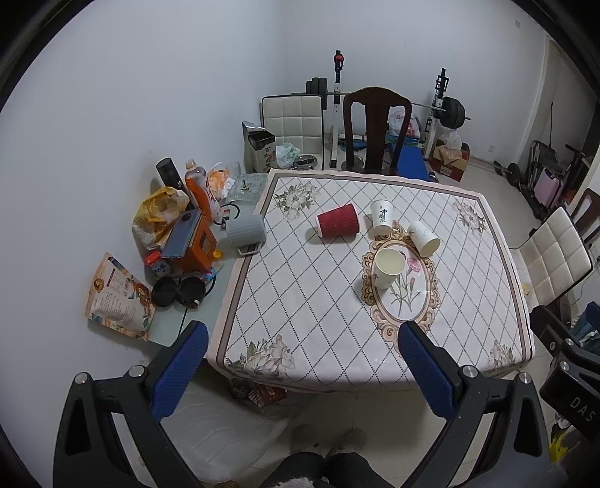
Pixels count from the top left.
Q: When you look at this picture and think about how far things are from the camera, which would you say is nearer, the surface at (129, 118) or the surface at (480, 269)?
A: surface at (129, 118)
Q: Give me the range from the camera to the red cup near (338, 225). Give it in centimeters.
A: 60.3
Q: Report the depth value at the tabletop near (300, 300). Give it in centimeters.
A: 54.8
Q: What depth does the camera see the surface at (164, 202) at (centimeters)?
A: 55.0
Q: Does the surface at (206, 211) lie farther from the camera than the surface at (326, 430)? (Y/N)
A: N
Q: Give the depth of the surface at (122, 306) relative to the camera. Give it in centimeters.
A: 42.6
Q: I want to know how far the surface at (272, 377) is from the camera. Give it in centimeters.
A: 45.8
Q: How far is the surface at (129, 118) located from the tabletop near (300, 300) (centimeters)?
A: 66.6
